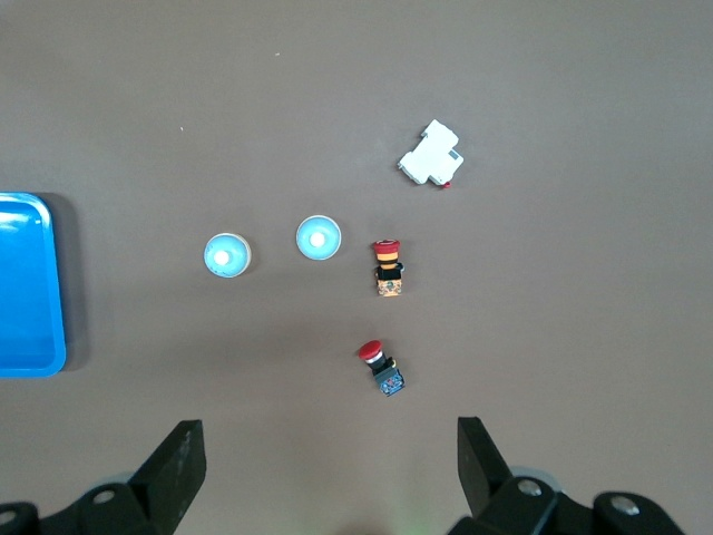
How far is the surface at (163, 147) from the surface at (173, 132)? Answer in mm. Around 26 millimeters
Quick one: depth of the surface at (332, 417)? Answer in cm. Around 67.3 centimeters
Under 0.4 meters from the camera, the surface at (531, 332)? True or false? False
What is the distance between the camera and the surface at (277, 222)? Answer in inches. Around 24.5 inches
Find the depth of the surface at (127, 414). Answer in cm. Around 66.6 centimeters
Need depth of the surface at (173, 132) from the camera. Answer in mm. Around 599 millimeters
